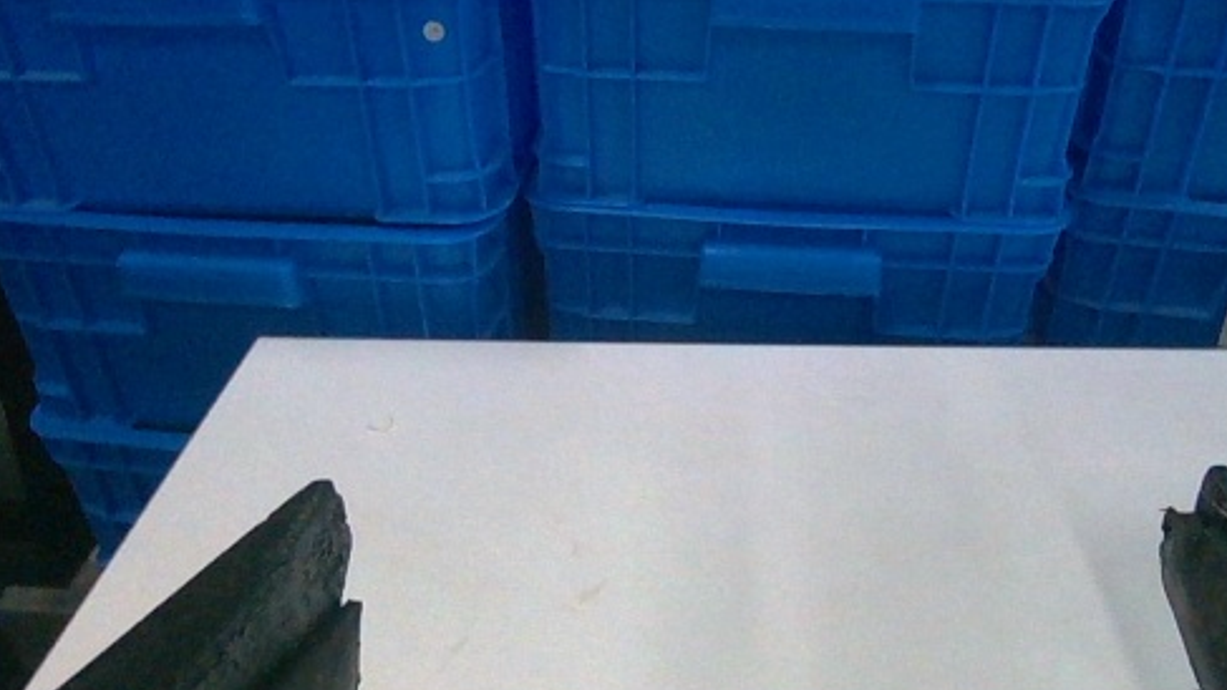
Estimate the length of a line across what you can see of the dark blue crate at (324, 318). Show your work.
Real span ≈ 30.5 cm
Endpoints: (13, 310), (522, 324)
Apparent span = √((522 - 13)² + (324 - 310)²) = 509 px
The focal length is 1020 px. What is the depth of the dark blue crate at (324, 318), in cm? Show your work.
Depth = focal length · real span / apparent span = 1020 · 30.5 / 509 = 61.1 cm
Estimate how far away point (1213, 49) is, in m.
0.562
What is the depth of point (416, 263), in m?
0.565
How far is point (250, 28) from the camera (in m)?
0.508
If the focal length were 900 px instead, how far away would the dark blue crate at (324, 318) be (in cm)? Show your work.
Depth = focal length · real span / apparent span = 900 · 30.5 / 509 = 53.9 cm
